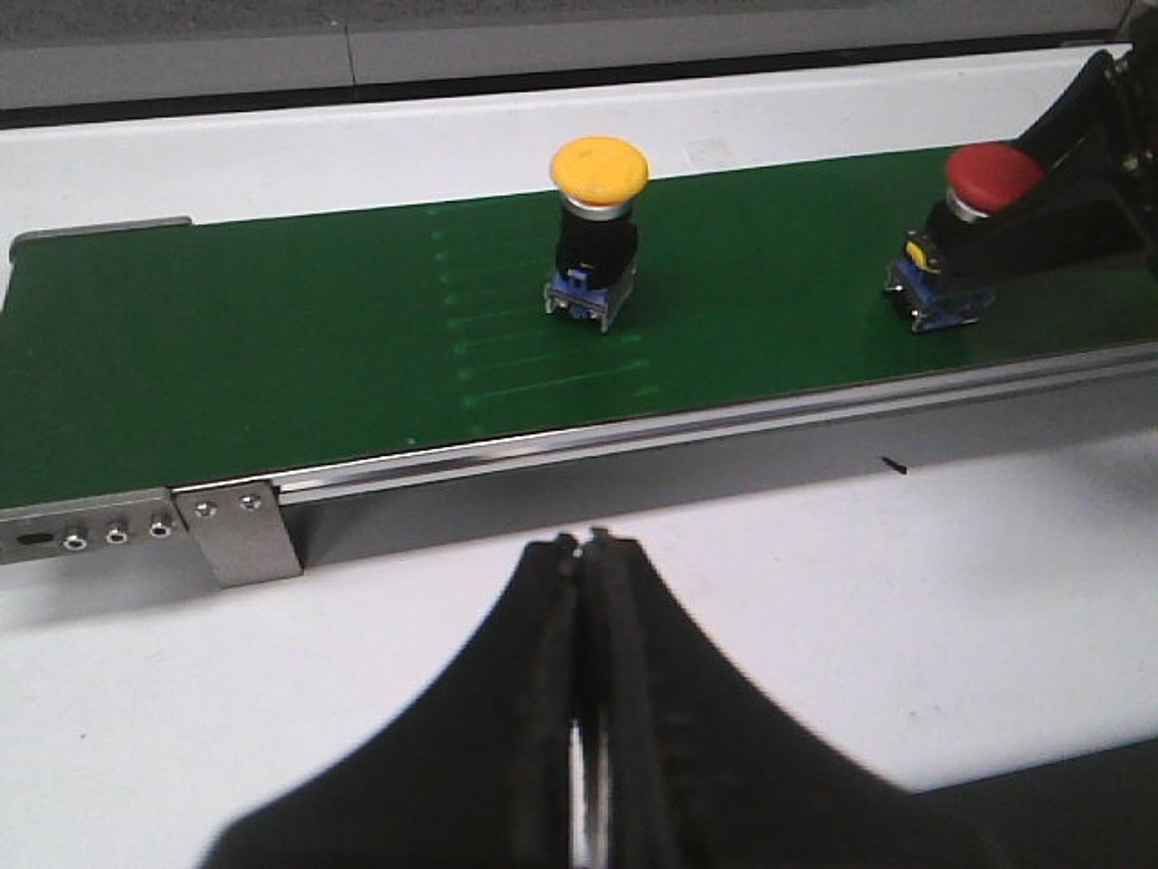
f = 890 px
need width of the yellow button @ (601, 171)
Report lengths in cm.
My estimate is 4 centimetres.
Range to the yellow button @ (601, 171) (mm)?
Estimated at 330 millimetres.
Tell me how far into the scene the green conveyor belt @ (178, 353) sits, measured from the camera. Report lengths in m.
I'd say 0.37 metres.
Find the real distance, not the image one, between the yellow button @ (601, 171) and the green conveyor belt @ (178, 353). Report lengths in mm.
Looks like 188 millimetres.
